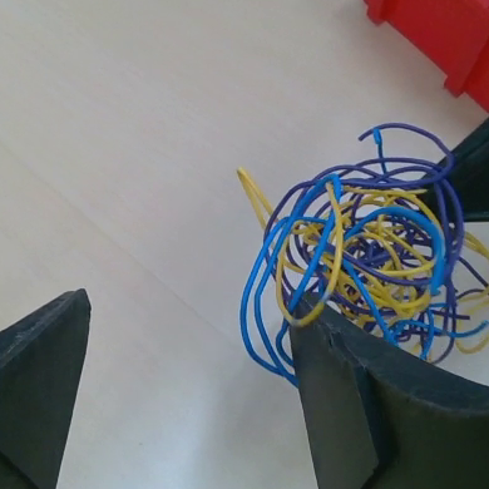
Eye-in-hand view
Query: The glossy red plastic bin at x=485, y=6 — how far ahead of the fingertips along the approach axis in inches? Answer in JSON.
Result: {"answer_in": 8.5}
Query: Estimate how far the glossy red plastic bin sits to the left or right of the gripper tips. Answer in inches. Answer in JSON. Use signs: + is right.
Result: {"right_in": 6.9}
